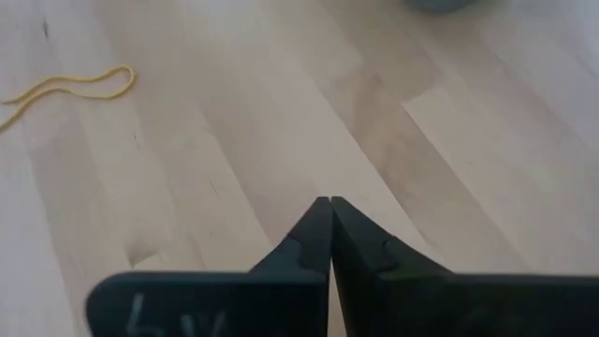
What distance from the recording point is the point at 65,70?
0.27 metres

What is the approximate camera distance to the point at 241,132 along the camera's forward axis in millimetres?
240

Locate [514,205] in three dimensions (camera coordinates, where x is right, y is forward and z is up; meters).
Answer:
(0.148, 0.207, -0.026)

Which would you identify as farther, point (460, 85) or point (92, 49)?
point (92, 49)

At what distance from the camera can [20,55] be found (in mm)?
282

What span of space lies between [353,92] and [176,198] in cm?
16.0

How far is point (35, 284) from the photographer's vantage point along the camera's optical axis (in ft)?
0.69

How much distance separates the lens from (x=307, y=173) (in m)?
0.23

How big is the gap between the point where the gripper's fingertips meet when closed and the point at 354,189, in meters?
0.11

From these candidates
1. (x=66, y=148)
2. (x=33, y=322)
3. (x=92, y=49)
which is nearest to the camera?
(x=33, y=322)

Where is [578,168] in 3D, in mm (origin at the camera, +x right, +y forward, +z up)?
(198, 213, 0)

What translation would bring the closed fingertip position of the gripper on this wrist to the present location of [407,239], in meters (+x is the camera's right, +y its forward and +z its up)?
(0.063, 0.095, -0.030)

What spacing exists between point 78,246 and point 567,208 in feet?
1.13

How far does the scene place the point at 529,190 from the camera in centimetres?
21.0

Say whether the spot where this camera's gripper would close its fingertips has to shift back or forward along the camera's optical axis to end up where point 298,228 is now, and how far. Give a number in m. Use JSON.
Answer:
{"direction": "back", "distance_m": 0.030}

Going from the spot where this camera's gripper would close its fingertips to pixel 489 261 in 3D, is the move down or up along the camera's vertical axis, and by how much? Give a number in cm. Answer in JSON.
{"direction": "down", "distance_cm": 4.3}

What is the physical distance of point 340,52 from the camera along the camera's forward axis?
25.9cm

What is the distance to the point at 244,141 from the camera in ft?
0.78

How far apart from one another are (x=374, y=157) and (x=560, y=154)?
133mm

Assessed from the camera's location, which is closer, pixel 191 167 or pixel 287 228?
pixel 287 228

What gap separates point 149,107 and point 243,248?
14.5 cm

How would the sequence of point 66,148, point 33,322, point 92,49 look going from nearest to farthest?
point 33,322
point 66,148
point 92,49

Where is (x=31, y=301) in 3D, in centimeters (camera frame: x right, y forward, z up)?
(-18.3, 20.6, -9.2)

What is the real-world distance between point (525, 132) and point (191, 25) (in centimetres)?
29.5

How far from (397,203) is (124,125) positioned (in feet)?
0.74

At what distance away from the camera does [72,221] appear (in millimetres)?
224
